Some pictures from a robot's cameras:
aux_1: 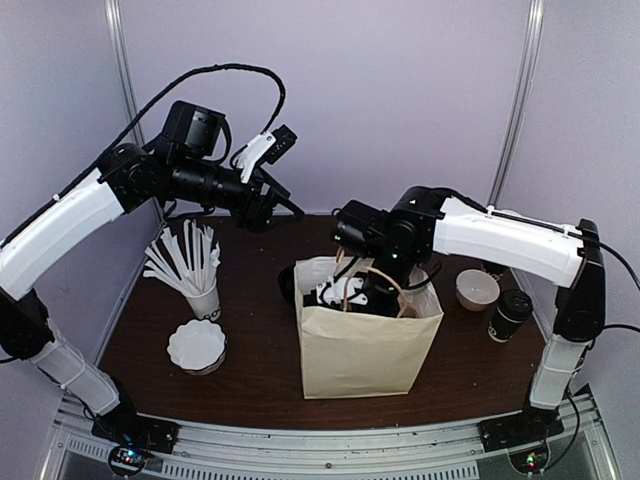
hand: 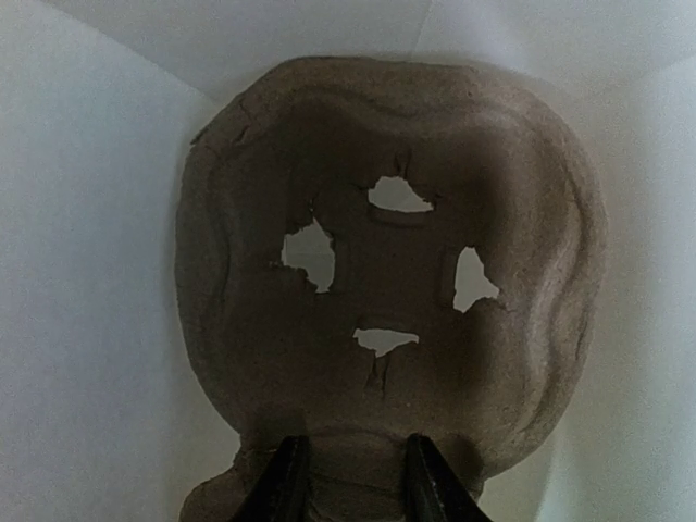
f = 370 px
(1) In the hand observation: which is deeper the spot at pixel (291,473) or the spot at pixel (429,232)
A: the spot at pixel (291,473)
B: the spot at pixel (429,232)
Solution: B
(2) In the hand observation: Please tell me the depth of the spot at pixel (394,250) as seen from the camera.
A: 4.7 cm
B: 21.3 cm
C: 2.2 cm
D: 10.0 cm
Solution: D
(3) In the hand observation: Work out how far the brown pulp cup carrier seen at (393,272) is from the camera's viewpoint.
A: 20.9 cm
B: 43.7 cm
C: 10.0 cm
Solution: C
